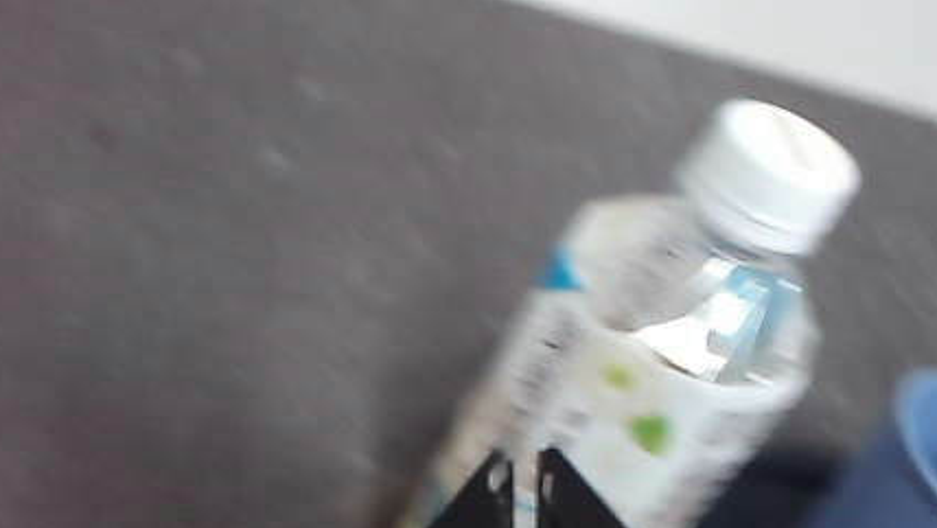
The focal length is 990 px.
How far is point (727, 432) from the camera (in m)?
0.212
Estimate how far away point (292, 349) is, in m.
0.397
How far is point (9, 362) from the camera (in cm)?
34.6
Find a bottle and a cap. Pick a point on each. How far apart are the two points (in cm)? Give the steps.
Bottle: at (657, 349), depth ≈ 20.2 cm
Cap: at (765, 176), depth ≈ 19.4 cm
Offset in the image plane ≈ 4.0 cm
Depth offset = 20.2 - 19.4 = 0.8 cm
Straight-line distance = sqrt(offset in the image plane^2 + depth offset^2) = sqrt(4.0^2 + 0.8^2) = 4.1 cm
